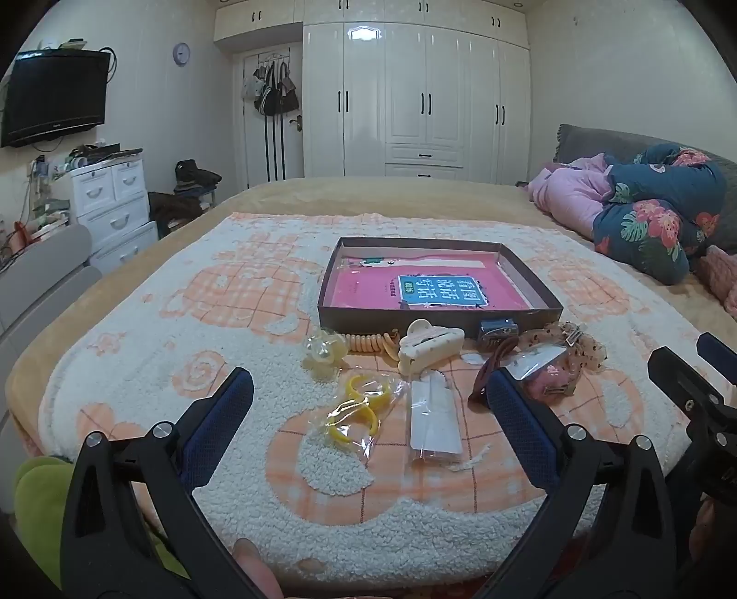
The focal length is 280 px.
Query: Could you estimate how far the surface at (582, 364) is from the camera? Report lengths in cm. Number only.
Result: 24.1
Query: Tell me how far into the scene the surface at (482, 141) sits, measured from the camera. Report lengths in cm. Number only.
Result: 243.4
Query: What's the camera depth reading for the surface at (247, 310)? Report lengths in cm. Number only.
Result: 35.0
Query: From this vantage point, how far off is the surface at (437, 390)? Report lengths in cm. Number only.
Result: 23.7
